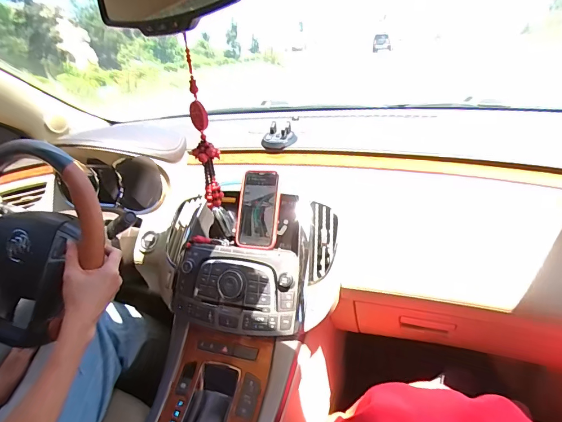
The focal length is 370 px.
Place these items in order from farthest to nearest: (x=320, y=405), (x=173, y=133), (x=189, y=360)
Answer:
1. (x=173, y=133)
2. (x=320, y=405)
3. (x=189, y=360)

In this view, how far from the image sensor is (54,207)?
0.928 metres

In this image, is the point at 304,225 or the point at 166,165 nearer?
the point at 304,225

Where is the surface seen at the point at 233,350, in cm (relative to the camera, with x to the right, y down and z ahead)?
(-8.7, 25.2, 66.9)

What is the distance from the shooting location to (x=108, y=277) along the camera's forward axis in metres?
0.608

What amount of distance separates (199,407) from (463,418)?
0.414 meters

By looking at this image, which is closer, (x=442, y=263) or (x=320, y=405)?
(x=442, y=263)

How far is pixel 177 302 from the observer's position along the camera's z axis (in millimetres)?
741

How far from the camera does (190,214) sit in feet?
2.615

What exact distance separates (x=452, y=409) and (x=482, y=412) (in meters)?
0.034

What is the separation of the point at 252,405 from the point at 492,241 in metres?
0.488

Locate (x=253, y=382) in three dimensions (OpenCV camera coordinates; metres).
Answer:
(-0.048, 0.294, 0.637)

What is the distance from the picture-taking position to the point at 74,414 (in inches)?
25.48

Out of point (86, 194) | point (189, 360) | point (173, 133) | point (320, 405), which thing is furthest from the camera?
point (173, 133)

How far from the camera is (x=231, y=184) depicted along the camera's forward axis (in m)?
0.756

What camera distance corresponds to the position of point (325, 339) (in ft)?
2.521

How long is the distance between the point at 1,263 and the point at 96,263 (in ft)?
0.719

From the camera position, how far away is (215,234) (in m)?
0.795

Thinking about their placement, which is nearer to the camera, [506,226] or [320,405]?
[506,226]

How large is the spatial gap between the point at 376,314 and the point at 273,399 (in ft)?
0.833

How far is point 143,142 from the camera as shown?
34.15 inches

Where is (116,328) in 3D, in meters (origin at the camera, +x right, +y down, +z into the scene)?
(-0.364, 0.260, 0.805)

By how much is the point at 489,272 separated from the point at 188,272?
52.7 centimetres
